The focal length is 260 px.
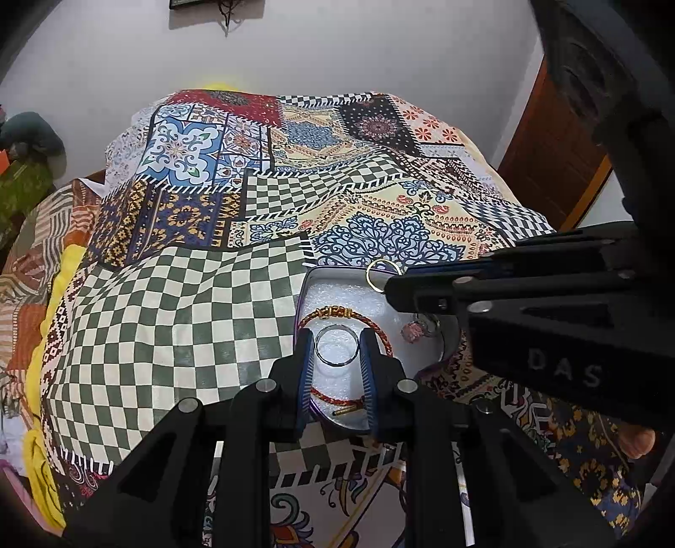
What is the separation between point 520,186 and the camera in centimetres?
155.7

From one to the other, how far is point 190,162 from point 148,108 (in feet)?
0.698

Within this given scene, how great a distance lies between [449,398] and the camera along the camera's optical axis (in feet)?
0.446

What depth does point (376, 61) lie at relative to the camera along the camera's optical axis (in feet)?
3.227

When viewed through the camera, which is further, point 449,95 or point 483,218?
point 449,95

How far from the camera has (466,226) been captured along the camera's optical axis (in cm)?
21.9

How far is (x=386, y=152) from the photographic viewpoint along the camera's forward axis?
35.1cm

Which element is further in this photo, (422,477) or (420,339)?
(420,339)

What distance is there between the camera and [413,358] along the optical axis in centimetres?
13.5

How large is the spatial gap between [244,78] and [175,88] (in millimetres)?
327

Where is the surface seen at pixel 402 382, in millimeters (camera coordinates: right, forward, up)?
(22, 83, -38)

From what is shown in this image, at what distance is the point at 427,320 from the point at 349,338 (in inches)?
1.96

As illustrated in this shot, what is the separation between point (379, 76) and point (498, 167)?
1324 mm

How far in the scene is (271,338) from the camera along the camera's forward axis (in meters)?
0.160

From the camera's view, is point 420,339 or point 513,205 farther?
point 513,205

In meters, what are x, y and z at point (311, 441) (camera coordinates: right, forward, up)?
(-0.015, 0.127, -0.099)

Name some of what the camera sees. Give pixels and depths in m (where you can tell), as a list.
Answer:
- silver ring (336,347)
- tin (303,290): 0.150 m

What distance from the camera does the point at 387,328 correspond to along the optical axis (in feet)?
0.485
